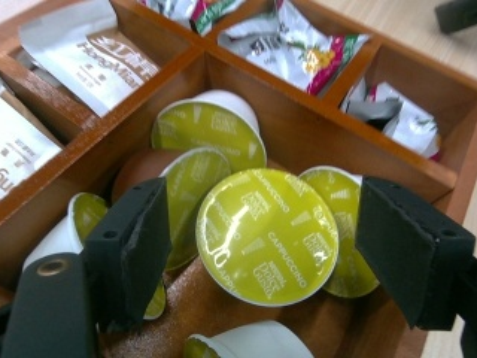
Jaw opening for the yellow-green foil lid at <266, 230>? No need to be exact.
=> I'd say 5 cm.
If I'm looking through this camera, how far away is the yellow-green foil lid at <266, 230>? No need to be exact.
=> That's 12 cm.
